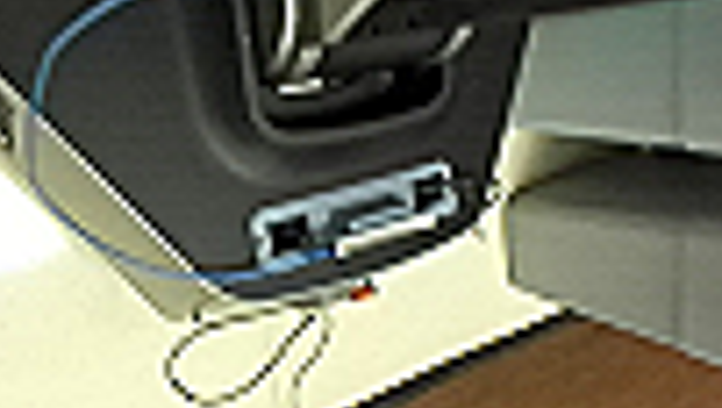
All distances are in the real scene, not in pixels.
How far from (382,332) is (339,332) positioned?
9.4cm

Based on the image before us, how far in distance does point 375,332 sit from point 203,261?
64.4 centimetres

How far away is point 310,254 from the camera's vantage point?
0.544 meters

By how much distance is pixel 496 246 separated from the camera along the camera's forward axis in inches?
49.89

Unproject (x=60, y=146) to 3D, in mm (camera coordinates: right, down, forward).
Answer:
(-213, -41, 449)

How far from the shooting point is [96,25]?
0.448 metres

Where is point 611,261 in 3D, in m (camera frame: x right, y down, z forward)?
(0.409, 0.095, 1.091)

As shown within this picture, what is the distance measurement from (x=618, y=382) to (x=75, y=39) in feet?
5.027

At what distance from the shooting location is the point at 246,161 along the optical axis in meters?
0.515

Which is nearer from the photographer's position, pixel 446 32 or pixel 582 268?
pixel 446 32

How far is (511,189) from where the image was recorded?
4.166 ft

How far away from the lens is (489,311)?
1.287 meters

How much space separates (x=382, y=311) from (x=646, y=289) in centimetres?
42.0

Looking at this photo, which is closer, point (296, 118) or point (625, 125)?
point (296, 118)

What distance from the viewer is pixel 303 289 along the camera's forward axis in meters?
0.555

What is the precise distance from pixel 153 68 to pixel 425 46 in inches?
8.60

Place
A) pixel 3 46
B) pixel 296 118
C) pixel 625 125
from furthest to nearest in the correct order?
pixel 625 125, pixel 296 118, pixel 3 46

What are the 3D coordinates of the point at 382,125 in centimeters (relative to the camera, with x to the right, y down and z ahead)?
(1.8, -6.8, 56.9)

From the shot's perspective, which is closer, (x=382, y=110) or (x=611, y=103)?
(x=382, y=110)

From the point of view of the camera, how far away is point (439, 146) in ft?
2.124

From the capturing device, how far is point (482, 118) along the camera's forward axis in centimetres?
68.3

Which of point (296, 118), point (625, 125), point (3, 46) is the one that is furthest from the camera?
point (625, 125)

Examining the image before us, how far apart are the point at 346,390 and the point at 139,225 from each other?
690 mm
